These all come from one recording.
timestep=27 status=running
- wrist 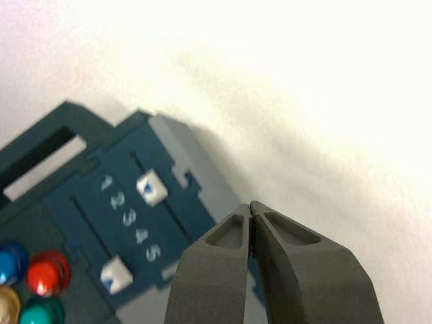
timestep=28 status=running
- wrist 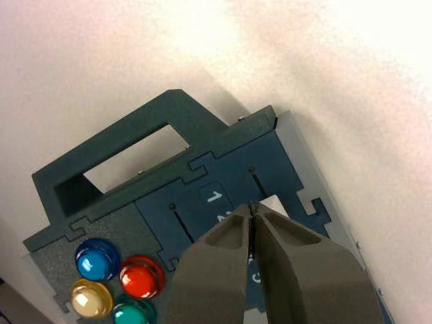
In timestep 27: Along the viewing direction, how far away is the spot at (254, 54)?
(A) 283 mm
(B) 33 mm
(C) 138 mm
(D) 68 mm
A
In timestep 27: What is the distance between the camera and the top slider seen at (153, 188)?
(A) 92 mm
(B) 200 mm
B
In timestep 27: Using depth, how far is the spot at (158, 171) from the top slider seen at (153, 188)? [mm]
13 mm.
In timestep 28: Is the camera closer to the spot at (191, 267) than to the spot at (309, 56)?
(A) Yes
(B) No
A
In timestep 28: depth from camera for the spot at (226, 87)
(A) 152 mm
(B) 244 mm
B
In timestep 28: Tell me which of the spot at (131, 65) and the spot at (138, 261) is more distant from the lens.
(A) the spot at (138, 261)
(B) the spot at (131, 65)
B
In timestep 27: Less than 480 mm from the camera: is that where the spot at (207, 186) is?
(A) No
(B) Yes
B
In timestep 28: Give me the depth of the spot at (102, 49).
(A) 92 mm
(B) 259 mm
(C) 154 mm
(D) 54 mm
B
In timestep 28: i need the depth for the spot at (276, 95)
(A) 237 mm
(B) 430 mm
A
